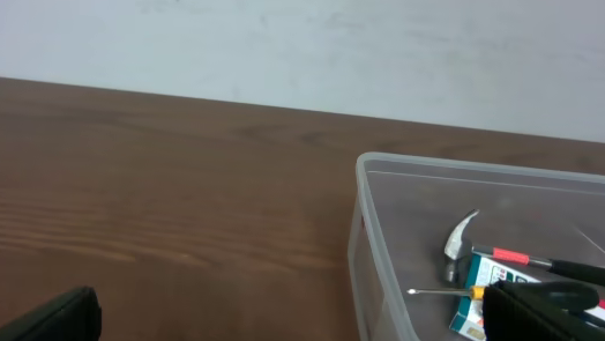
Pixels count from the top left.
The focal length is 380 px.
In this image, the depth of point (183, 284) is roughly 29.7cm.
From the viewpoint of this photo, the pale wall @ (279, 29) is 54.8cm away.
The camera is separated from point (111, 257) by 31.1cm.
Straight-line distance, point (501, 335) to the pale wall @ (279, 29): 53.5cm.
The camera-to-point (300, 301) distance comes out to 30.0cm.
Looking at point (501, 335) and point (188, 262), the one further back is point (188, 262).
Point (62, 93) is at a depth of 55.9cm.
